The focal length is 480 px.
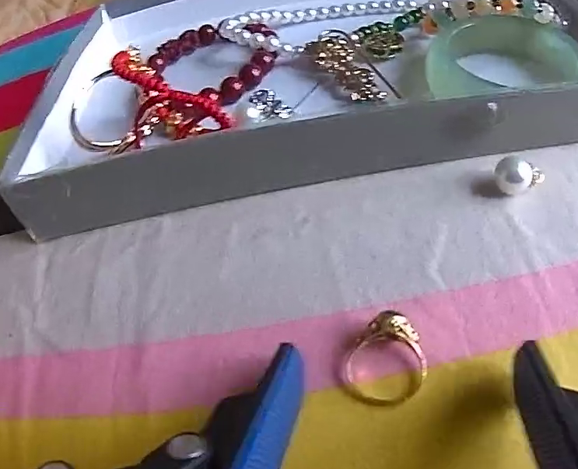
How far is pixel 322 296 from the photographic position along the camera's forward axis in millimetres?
146

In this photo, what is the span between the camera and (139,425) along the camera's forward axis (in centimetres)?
13.0

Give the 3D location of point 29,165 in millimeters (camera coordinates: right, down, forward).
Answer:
(-113, -28, 183)

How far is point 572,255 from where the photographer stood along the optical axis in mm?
137

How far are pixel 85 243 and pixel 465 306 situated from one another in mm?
142

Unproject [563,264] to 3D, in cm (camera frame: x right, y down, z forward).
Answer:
(8.7, 1.0, 13.5)

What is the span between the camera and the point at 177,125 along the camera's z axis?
0.656 ft

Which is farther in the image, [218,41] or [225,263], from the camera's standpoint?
[218,41]

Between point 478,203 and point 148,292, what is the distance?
0.387ft

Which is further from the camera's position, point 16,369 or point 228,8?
point 228,8

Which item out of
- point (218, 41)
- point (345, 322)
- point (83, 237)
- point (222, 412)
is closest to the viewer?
point (222, 412)

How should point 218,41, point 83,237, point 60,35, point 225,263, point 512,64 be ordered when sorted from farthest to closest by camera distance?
point 60,35 → point 218,41 → point 512,64 → point 83,237 → point 225,263

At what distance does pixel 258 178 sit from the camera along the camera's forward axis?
17.0 centimetres

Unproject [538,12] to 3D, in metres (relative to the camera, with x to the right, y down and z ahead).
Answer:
(0.110, -0.106, 0.184)

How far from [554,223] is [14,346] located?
20.1 centimetres

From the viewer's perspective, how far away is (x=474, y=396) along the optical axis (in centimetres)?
11.7

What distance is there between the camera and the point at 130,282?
164 millimetres

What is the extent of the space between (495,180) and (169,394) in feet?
0.438

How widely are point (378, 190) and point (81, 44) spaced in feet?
0.634

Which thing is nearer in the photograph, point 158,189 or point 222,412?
point 222,412

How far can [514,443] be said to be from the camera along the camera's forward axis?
0.347 ft

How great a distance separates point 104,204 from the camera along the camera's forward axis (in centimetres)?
17.2

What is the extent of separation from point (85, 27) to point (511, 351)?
0.272m
